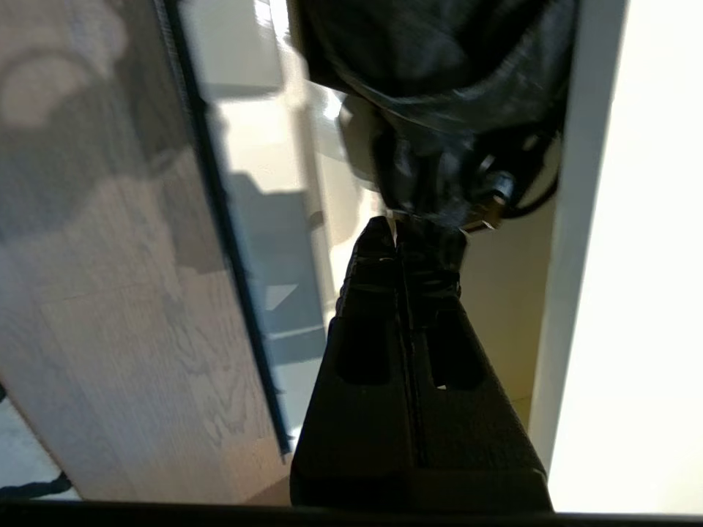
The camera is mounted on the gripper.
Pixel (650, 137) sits 13.2 cm from the camera.
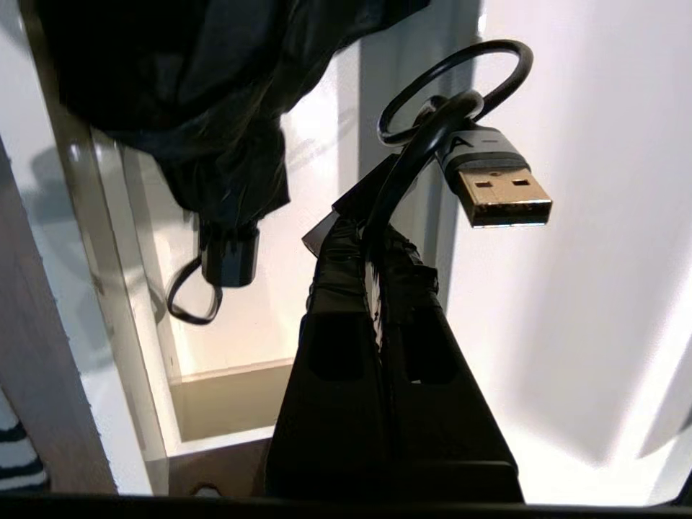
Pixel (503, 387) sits 31.2 cm from the camera.
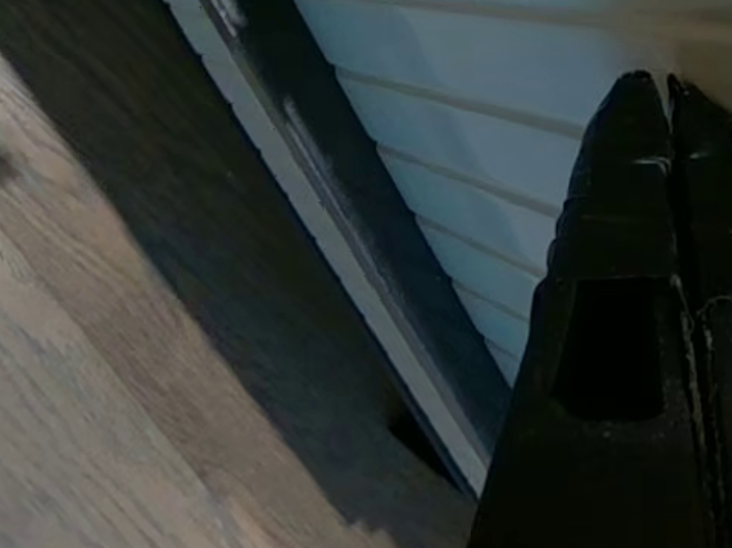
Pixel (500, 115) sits 17.6 cm from the camera.
